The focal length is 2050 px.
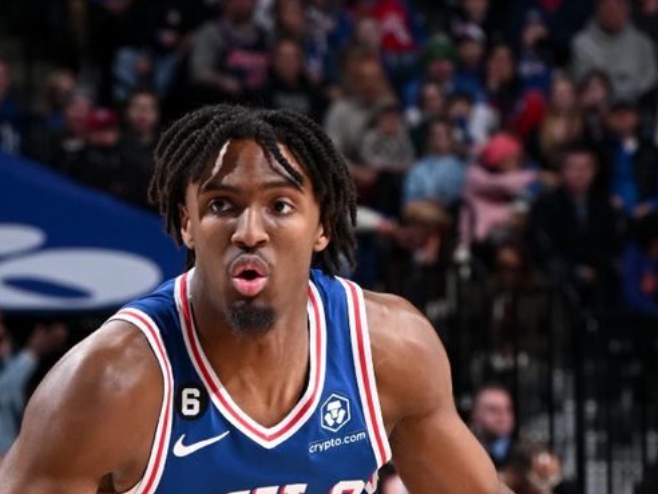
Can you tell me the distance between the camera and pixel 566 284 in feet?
35.3

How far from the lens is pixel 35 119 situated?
458 inches

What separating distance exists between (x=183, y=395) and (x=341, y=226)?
560mm

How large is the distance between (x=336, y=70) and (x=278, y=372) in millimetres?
9258

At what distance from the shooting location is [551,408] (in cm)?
1024

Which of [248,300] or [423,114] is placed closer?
[248,300]

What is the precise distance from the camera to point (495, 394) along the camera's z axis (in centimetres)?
957

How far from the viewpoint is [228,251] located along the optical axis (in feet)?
12.6

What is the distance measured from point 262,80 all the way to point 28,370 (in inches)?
131

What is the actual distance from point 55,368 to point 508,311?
6.67m

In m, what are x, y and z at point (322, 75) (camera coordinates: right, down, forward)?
(-0.04, -1.10, 13.18)

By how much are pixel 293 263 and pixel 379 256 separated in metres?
6.89

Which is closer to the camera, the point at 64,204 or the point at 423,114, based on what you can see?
the point at 64,204

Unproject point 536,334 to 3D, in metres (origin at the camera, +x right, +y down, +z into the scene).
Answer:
(1.05, 0.44, 10.35)

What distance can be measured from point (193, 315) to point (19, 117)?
25.5 ft

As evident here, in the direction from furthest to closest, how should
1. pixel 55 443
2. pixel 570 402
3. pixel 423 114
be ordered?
pixel 423 114
pixel 570 402
pixel 55 443

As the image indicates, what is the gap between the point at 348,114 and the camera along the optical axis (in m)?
12.2

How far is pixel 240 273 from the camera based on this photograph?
151 inches

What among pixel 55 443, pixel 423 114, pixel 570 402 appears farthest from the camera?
pixel 423 114

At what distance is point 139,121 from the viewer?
11.4 metres

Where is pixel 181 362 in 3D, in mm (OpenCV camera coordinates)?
(-283, 220, 3943)

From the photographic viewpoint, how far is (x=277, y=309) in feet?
12.8

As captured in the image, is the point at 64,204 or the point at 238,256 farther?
the point at 64,204
